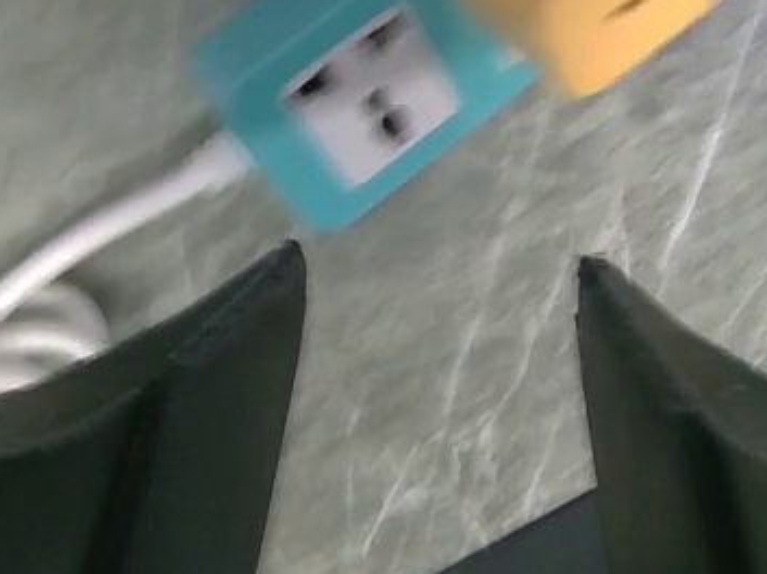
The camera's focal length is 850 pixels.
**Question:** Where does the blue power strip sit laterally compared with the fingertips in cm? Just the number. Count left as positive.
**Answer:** 2.3

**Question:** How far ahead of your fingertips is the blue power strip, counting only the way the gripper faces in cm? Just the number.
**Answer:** 5.8

